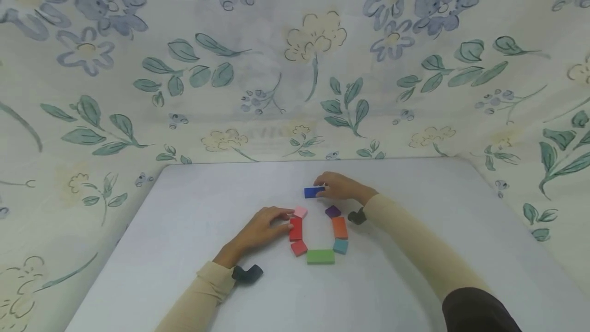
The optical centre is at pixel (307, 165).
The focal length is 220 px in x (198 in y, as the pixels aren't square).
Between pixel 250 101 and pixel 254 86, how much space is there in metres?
0.046

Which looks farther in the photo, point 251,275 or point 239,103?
point 239,103

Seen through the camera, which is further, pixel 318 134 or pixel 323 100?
pixel 318 134

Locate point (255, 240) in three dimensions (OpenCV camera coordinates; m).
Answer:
(-0.114, 0.181, 0.485)

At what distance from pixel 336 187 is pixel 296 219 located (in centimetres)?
13.7

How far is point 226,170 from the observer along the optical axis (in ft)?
2.313

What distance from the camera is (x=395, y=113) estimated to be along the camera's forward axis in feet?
2.040

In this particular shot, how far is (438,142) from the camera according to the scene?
695mm

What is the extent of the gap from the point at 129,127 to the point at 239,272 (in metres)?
0.468

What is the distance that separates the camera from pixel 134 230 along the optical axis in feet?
1.760

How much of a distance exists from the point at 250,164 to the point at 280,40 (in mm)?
410

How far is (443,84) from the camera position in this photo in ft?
1.830

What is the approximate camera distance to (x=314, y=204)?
604 mm

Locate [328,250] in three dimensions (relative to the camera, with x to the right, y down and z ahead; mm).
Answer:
(47, 219, 513)

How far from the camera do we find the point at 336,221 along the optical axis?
56.8 cm

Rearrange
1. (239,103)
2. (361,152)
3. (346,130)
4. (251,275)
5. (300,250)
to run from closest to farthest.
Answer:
1. (251,275)
2. (300,250)
3. (239,103)
4. (346,130)
5. (361,152)

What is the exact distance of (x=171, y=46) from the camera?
0.458m

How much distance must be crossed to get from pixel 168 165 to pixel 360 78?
0.644 meters

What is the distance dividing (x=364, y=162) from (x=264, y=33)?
1.632ft

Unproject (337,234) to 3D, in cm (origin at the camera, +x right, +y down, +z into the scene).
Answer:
(7.1, 18.9, 54.3)

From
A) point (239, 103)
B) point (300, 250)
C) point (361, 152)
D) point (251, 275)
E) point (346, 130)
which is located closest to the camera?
point (251, 275)

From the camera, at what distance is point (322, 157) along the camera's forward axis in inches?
28.90

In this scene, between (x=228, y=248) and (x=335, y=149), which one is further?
(x=335, y=149)
